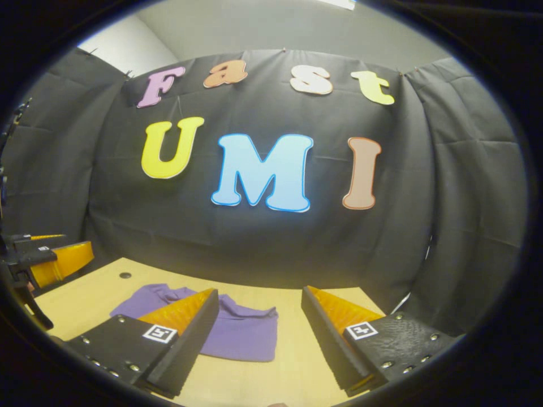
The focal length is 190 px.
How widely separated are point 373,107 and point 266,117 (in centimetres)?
48.1

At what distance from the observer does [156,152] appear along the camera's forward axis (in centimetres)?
62.9

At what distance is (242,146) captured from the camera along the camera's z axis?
0.62 m

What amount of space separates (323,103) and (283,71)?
0.27 metres

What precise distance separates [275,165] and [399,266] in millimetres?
666

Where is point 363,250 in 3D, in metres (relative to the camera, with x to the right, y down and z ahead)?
(0.362, 0.205, 0.622)

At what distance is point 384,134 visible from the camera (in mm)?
595

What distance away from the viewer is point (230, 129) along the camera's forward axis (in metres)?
0.63

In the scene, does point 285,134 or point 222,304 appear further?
point 285,134

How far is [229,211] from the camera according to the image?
0.62 m

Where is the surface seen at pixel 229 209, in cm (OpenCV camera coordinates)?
(-14.6, 2.4, 62.5)

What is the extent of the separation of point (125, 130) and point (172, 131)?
13.15 inches

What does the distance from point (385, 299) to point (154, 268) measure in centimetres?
101.9

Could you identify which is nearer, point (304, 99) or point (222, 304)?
point (222, 304)

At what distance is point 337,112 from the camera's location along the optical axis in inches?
23.87

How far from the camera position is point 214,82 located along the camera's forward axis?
63.5cm

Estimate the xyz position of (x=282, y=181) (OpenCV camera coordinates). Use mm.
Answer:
(37, -85, 600)

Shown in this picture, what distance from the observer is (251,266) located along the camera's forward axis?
2.074 ft

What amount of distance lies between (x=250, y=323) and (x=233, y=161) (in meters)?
0.58

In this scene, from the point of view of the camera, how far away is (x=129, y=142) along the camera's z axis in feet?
2.08

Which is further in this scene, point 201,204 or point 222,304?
point 201,204
